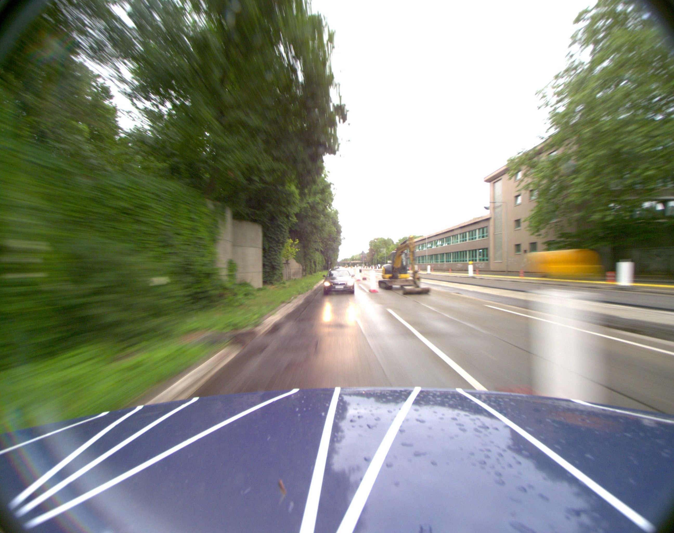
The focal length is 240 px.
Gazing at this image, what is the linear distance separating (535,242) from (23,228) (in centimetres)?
4300

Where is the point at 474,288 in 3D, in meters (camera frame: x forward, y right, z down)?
(15.06, 8.70, 1.21)

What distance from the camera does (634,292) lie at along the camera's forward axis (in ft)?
34.4

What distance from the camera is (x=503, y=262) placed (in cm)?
3862

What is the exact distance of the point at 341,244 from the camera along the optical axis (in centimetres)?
6436

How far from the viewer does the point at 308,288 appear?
52.3 feet

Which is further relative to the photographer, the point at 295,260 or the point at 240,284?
the point at 295,260

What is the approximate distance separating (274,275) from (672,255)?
31712 millimetres

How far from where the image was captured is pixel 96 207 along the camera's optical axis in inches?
254

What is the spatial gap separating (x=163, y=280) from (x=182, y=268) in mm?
2006

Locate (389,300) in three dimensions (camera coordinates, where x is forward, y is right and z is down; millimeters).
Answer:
(11138, 2418, 1483)

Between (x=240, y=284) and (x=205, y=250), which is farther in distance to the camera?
(x=240, y=284)

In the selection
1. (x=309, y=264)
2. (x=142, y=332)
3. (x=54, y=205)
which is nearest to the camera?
(x=142, y=332)

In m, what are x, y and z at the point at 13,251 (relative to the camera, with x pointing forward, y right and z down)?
(3.20, -4.39, -0.23)

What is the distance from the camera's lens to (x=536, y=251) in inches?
1275

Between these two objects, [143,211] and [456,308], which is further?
[456,308]

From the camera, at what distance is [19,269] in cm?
323

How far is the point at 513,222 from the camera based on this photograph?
36139mm

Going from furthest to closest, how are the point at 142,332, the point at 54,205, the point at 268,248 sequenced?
the point at 268,248 → the point at 54,205 → the point at 142,332

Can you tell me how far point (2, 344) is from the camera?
3.17 meters

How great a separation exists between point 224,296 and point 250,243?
613 cm

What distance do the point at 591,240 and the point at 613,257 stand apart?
15.3 ft

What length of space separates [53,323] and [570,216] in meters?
39.8
